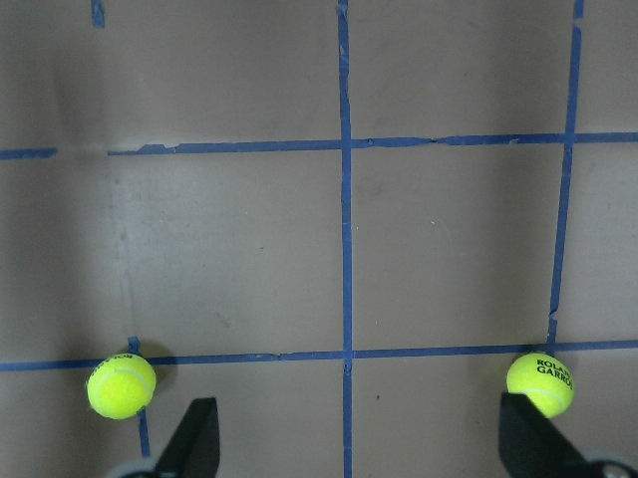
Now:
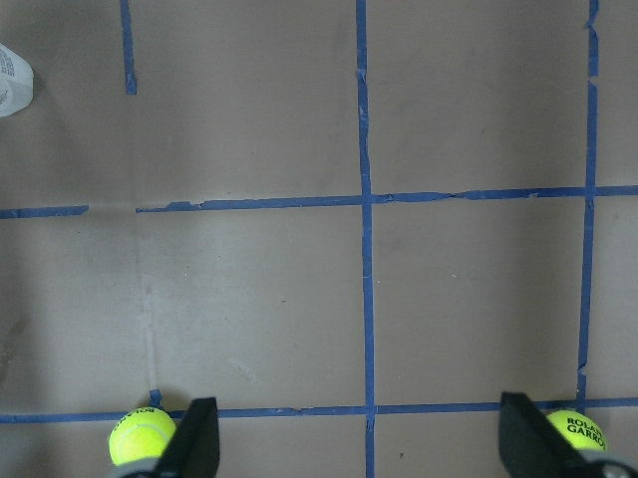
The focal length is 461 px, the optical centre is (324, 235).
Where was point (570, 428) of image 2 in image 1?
[540, 369]
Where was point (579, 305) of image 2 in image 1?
[554, 251]
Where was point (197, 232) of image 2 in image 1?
[173, 177]
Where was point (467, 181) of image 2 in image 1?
[448, 126]
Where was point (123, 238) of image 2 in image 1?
[94, 182]
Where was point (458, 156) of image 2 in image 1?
[439, 100]
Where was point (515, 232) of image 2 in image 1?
[494, 179]
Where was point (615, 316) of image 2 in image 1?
[588, 262]
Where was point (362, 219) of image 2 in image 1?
[341, 164]
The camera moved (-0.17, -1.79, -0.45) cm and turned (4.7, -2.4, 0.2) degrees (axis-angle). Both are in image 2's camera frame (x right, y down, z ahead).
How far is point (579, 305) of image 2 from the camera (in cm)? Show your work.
Same point in image 1: (554, 251)
Lens distortion: small
Corrected for the turn = (554, 251) rotated by (-4.7, 2.4, -0.2) degrees = (580, 289)
Parallax in y = 289 - 305 = -16 px
Pixels from centre = 289 - 235 = 54 px
Depth = (focal length · move down - pixels from centre · move ahead) / parallax = (461 · (-1.79) - 54 · (-0.45)) / (-16) = (-825.19 - (-24.3)) / (-16) = -800.89 / (-16) = 50.1 cm
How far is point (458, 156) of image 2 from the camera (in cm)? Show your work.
Same point in image 1: (439, 100)
Lens distortion: small
Corrected for the turn = (439, 100) rotated by (-4.7, 2.4, -0.2) degrees = (457, 138)
Parallax in y = 138 - 156 = -18 px
Pixels from centre = 138 - 235 = -97 px
Depth = (focal length · move down - pixels from centre · move ahead) / parallax = (461 · (-1.79) - (-97) · (-0.45)) / (-18) = (-825.19 - 43.65) / (-18) = -868.84 / (-18) = 48.3 cm
